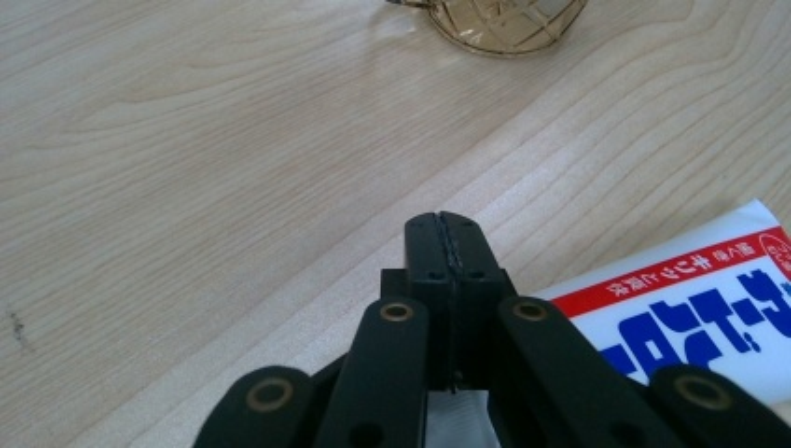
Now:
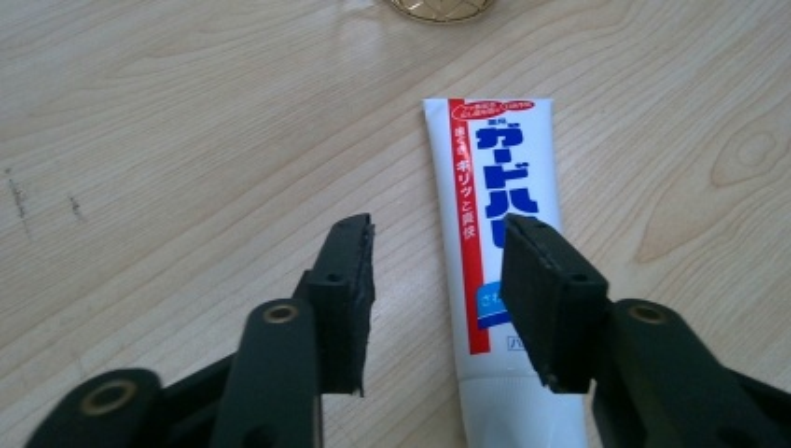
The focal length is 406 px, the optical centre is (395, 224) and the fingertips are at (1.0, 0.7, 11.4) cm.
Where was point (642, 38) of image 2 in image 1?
[760, 75]
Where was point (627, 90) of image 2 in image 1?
[752, 146]
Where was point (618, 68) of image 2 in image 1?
[736, 116]
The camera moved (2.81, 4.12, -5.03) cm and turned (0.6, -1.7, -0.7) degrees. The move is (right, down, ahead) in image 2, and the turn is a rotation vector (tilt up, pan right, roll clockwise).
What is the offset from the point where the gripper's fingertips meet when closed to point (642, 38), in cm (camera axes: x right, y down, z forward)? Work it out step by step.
In image 1: (760, 75)
Lens distortion: small
Without the rotation = (760, 75) rotated by (-0.6, 1.7, 0.7) degrees = (783, 80)
Shift in x = 783 − 642 = 141 px
Pixels from centre = 783 − 395 = 388 px
Depth = (focal length × move right − pixels from centre × move ahead) ÷ shift = (406 × 2.81 − 388 × (-5.03)) ÷ 141 = (1140.86 − (-1951.64)) ÷ 141 = 3092.5 ÷ 141 = 21.9 cm
Right of the camera ≈ 13.5 cm
Down from the camera ≈ -10.2 cm
Offset = (right, down, depth) − fingertips = (13.5, -10.2, 21.9) − (1.0, 0.7, 11.4) = (12.5, -10.9, 10.5) cm
Would closing now pinch that exact spot? no
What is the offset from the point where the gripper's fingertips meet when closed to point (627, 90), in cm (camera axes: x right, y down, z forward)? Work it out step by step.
In image 1: (752, 146)
Lens distortion: small
Without the rotation = (752, 146) rotated by (-0.6, 1.7, 0.7) degrees = (774, 153)
Shift in x = 774 − 627 = 147 px
Pixels from centre = 774 − 395 = 379 px
Depth = (focal length × move right − pixels from centre × move ahead) ÷ shift = (406 × 2.81 − 379 × (-5.03)) ÷ 147 = (1140.86 − (-1906.37)) ÷ 147 = 3047.23 ÷ 147 = 20.7 cm
Right of the camera = (x − centre x) × depth ÷ focal length = (627 − 395) × 20.7 ÷ 406 = 11.8 cm
Down from the camera = (y − centre y) × depth ÷ focal length = (90 − 224) × 20.7 ÷ 406 = -6.8 cm
Offset = (right, down, depth) − fingertips = (11.8, -6.8, 20.7) − (1.0, 0.7, 11.4) = (10.8, -7.5, 9.3) cm
Would closing now pinch that exact spot? no
